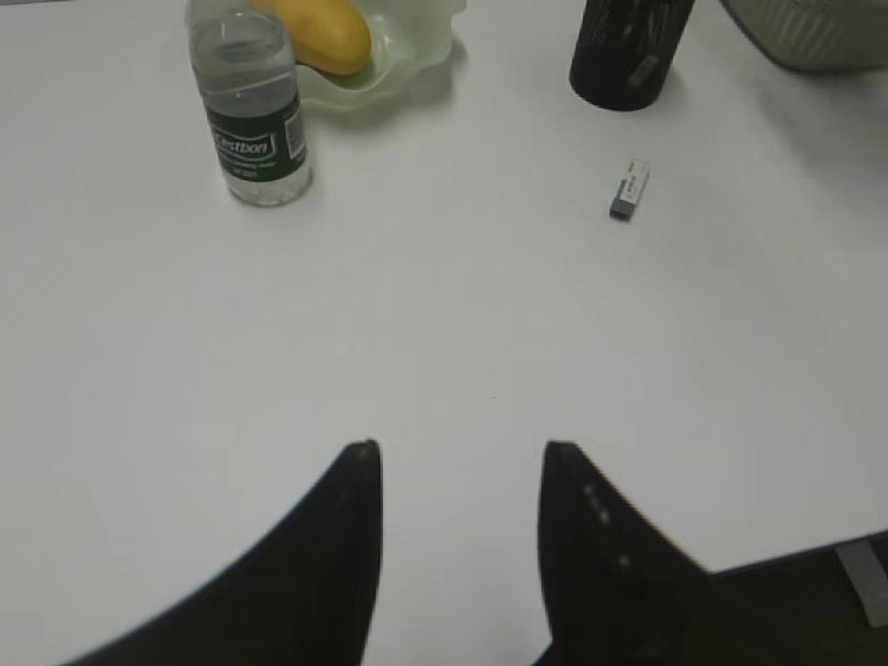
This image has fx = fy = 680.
Ignoring left-right and up-down, how far ahead of the fingers along the gripper's axis is the bottle? [millimetres] A rough figure will do. Answer in a sentence. -> Ignoring sideways offset, the bottle is ahead of the fingertips along the gripper's axis by 332 mm.
How far left or right of the fingertips is the bottle? [millimetres] A rough figure will do. Answer in a sentence. -> The TCP must translate sideways to align with the bottle, by 126 mm to the left.
Is the bottle higher or lower than the gripper's aim point in the wrist camera, and by what distance? [millimetres] A rough figure will do. Answer in a sentence. -> In the gripper frame, the vertical correction needed to align with the bottle is 37 mm up.
What left-right shift would put the TCP in line with the loose eraser? [millimetres] A rough figure will do. Answer in a sentence. -> For the fingers to line up with the loose eraser, the hand should shift 132 mm to the right.
Determine if the end effector, advanced 270 mm along its pointing direction, would still be short of the loose eraser. Answer yes or no. -> Yes
